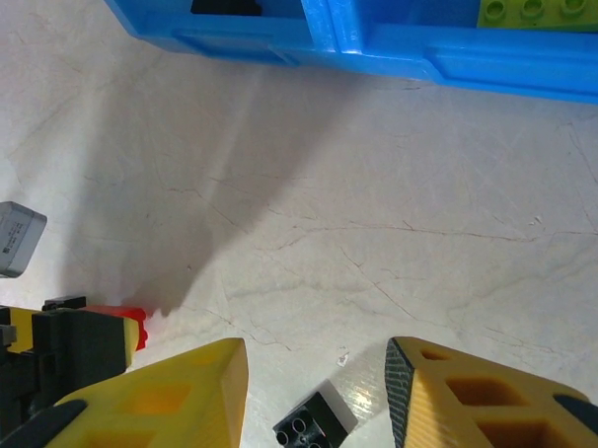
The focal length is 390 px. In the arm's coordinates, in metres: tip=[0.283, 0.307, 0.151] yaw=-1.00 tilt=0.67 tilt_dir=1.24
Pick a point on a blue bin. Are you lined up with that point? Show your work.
Blue bin: pixel (407, 26)
Going straight down, the gripper lands at: (426, 284)
Gap right in the picture ≈ 0.007 m, ignoring height (the point only appears left of the landing spot because of the viewpoint)
Gap up in the picture ≈ 0.119 m
Picture right, in the arm's axes = (cos(yaw), sin(yaw)) = (cos(-1.00), sin(-1.00)) = (0.540, -0.841)
Picture up, in the arm's axes = (-sin(yaw), cos(yaw)) = (0.841, 0.540)
Move = gap right × picture right + gap up × picture up = 0.007 × (0.540, -0.841) + 0.119 × (0.841, 0.540) = (0.104, 0.058) m
Goal = tip + move = (0.283, 0.307) + (0.104, 0.058) = (0.387, 0.365) m
Length of the move = √(0.104² + 0.058²) = 0.119 m
Lined up (within 0.02 m)? 0.119 ≥ 0.02, so no
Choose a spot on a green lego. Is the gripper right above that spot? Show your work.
Green lego: pixel (579, 3)
Going straight down, the gripper lands at: (426, 284)
Gap right in the picture ≈ 0.075 m
Gap up in the picture ≈ 0.131 m
Picture right, in the arm's axes = (cos(yaw), sin(yaw)) = (cos(-1.00), sin(-1.00)) = (0.540, -0.841)
Picture up, in the arm's axes = (-sin(yaw), cos(yaw)) = (0.841, 0.540)
Move = gap right × picture right + gap up × picture up = 0.075 × (0.540, -0.841) + 0.131 × (0.841, 0.540) = (0.151, 0.008) m
Goal = tip + move = (0.283, 0.307) + (0.151, 0.008) = (0.434, 0.315) m
Length of the move = √(0.151² + 0.008²) = 0.151 m
Lined up (within 0.02 m)? 0.151 ≥ 0.02, so no
